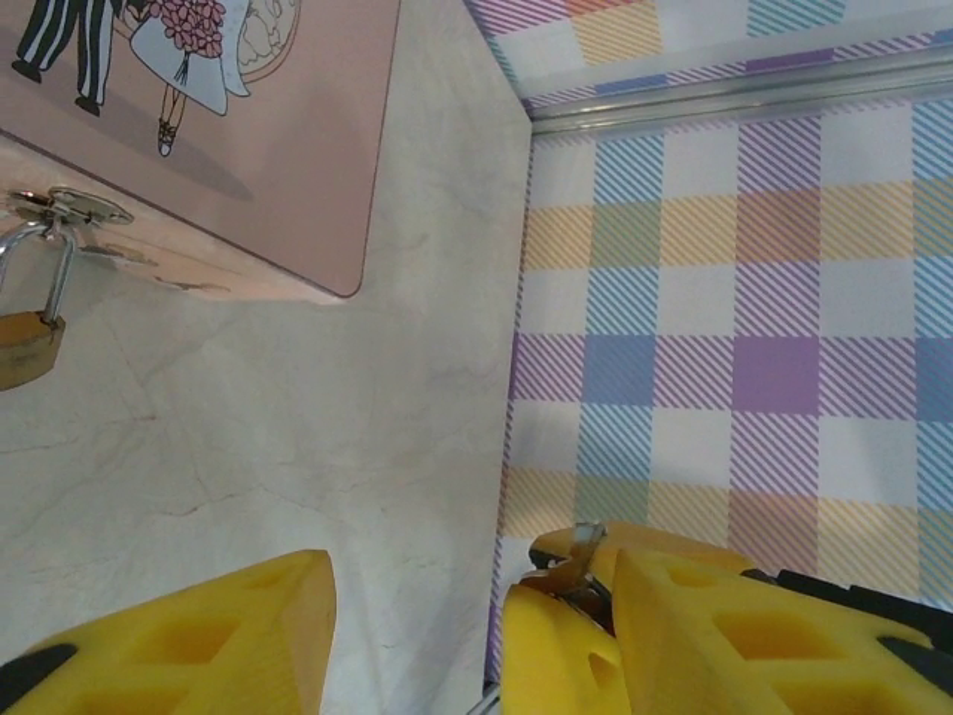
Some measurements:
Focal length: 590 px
1. How far sideways must you move the gripper to be aligned with the padlock at (27, 346)?
(A) right 15.1 centimeters
(B) left 15.1 centimeters
B
2. Looking at this wrist-camera photo, should the end effector go up or down to be pointed right at the pink tin at (300, 151)?
(A) down
(B) up
B
3. The gripper needs to line up with the pink tin at (300, 151); what side-to-side move does that take?
(A) left 6.7 centimeters
(B) right 6.7 centimeters
A
4. What's the forward offset of the pink tin at (300, 151) from the fingertips along the tool axis?
(A) 17.6 centimeters
(B) 9.2 centimeters
A
5. How deep is the padlock at (27, 346) relative to the fingertips, in the gripper's pointing direction?
(A) 11.2 centimeters
(B) 23.0 centimeters
A
